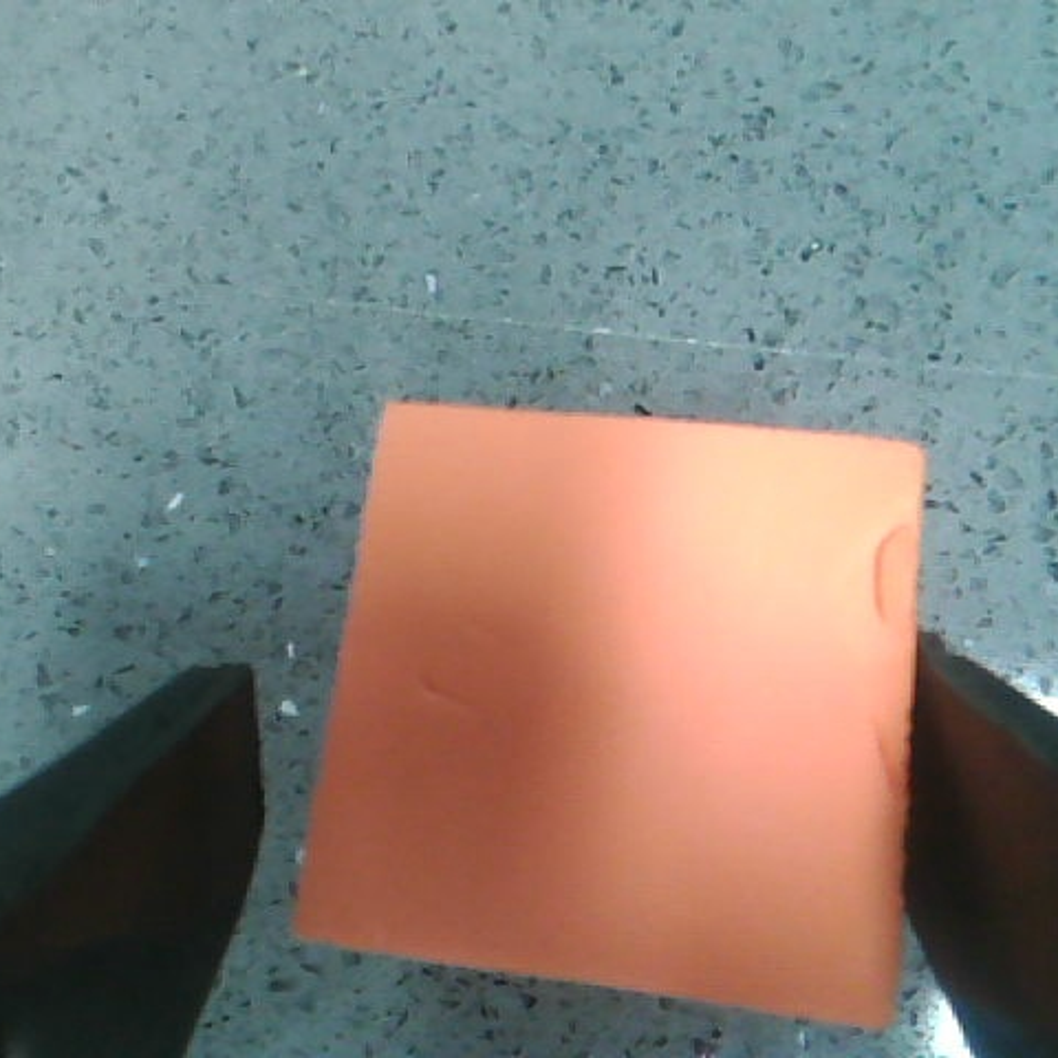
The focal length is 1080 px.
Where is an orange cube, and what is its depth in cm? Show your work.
Pixel: (616, 748)
Edges: (341, 658), (906, 737)
Size in pixels = sqrt((906 - 341)**2 + (737 - 658)**2) = 570 px
Real size ~ 6.0 cm
Depth = focal length * real size / size in pixels = 1080 * 6.0 / 570 = 11.4 cm
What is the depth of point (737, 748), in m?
0.111
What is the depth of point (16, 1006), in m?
0.068
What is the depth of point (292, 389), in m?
0.192
